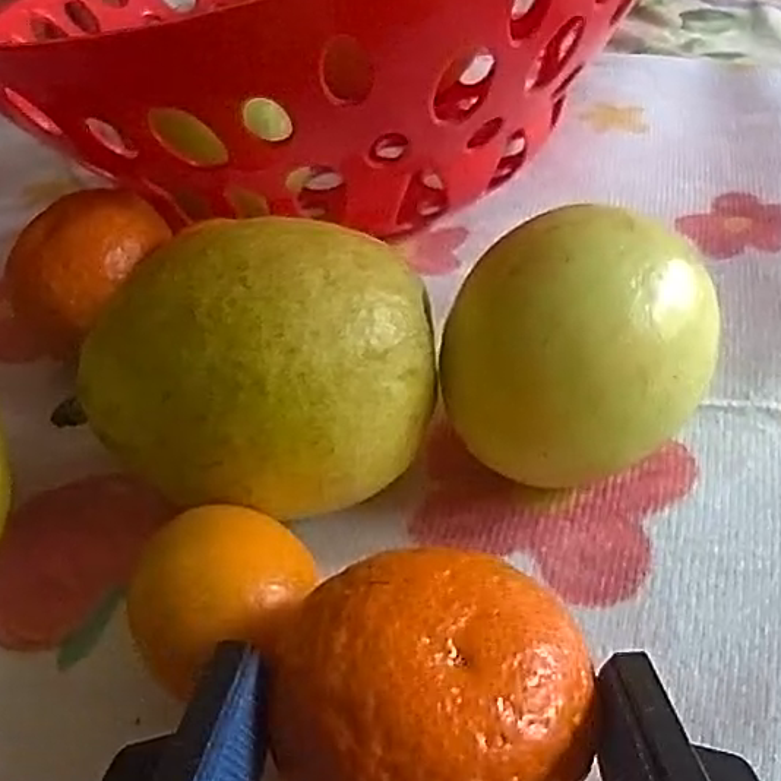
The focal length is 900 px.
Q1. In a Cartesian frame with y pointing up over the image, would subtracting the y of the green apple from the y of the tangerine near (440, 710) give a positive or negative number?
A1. negative

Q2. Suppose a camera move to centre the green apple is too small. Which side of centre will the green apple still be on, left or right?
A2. right

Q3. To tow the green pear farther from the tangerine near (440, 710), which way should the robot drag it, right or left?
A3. left

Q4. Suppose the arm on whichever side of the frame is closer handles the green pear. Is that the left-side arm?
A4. yes

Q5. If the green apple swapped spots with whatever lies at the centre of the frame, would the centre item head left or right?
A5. right

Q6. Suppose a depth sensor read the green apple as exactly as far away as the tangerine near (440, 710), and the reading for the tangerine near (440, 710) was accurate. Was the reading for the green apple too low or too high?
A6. too low

